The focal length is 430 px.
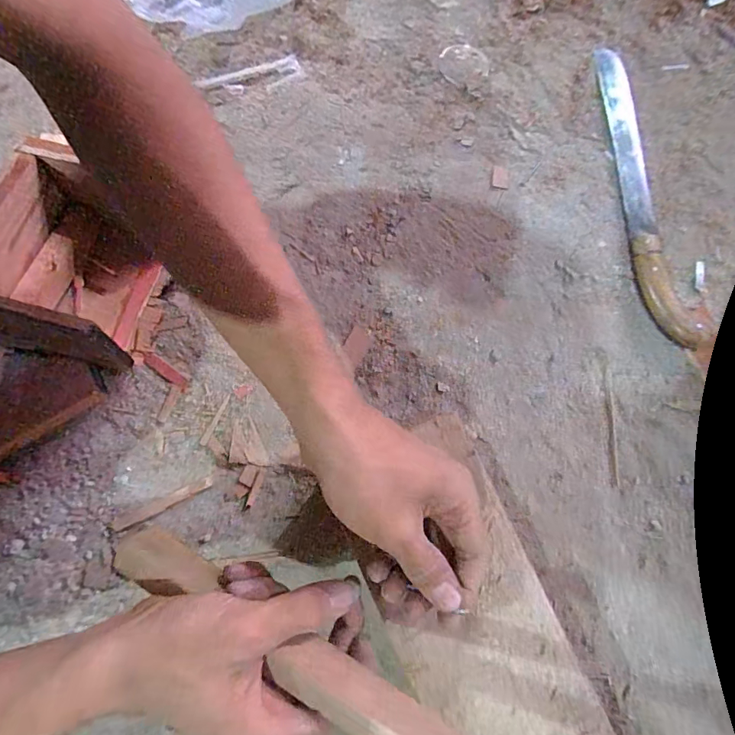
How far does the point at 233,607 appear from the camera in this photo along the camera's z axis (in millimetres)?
215

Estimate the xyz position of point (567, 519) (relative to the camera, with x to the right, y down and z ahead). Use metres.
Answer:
(0.170, 0.129, 0.368)

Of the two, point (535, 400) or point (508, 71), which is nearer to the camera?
point (535, 400)

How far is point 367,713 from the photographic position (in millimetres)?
209

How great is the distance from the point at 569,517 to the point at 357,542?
0.593 feet

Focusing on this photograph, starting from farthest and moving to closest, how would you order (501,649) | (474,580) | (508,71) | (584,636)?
(508,71) → (584,636) → (501,649) → (474,580)

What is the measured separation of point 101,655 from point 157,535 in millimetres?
168

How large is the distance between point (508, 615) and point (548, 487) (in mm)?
121

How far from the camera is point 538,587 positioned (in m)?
0.294

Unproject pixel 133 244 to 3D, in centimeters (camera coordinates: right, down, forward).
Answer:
(-20.8, -10.9, 38.5)

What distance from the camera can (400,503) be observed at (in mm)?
215

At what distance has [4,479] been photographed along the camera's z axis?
38.2 cm

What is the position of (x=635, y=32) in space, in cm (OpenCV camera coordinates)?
(29.8, -37.3, 48.2)

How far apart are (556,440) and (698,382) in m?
0.152

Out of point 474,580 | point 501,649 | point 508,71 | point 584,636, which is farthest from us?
point 508,71

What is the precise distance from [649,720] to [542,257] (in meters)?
0.398

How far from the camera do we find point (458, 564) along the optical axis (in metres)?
0.245

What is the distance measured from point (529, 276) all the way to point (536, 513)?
0.214 metres

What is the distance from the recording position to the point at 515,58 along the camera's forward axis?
47.1cm

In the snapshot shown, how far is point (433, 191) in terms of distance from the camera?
16.72 inches

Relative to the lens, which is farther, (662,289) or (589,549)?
(662,289)

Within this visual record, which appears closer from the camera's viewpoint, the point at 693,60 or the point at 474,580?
the point at 474,580

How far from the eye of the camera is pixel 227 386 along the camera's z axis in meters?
0.390
